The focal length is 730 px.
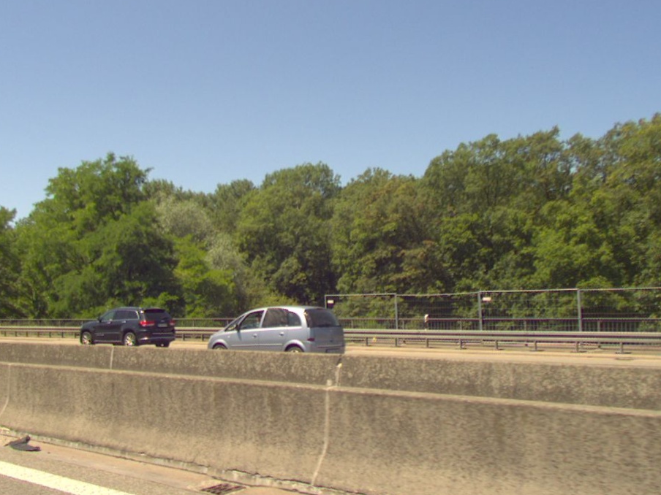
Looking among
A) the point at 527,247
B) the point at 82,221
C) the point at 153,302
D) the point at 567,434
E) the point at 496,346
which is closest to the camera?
the point at 567,434

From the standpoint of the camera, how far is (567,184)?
256 ft

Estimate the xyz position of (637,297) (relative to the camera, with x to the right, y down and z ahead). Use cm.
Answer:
(2409, 401, 6135)

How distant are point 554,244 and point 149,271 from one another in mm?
34802

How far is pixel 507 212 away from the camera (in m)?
72.9

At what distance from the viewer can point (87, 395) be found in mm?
7762

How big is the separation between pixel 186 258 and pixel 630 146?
42.8 m

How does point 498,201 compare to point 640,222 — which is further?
point 498,201

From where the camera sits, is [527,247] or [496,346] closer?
[496,346]

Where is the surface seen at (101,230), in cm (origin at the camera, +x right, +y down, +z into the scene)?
(-1805, -137, 5592)

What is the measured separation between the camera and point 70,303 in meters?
49.7

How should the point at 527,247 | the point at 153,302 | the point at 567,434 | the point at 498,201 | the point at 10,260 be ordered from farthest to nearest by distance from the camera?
1. the point at 498,201
2. the point at 527,247
3. the point at 10,260
4. the point at 153,302
5. the point at 567,434

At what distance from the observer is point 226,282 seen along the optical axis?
54748 mm

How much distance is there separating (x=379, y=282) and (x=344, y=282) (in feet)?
14.6

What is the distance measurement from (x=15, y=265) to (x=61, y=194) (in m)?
12.2

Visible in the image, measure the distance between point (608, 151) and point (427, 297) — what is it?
22.1 m

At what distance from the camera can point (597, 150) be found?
73.9 meters

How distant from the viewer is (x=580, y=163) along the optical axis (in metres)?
74.1

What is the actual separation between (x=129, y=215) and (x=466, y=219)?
109 feet

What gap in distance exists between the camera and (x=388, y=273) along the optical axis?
77234mm

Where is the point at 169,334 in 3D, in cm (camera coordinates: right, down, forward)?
(-612, 321, 2700)

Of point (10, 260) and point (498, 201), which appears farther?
point (498, 201)

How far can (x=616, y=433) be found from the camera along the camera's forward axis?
4.69 meters
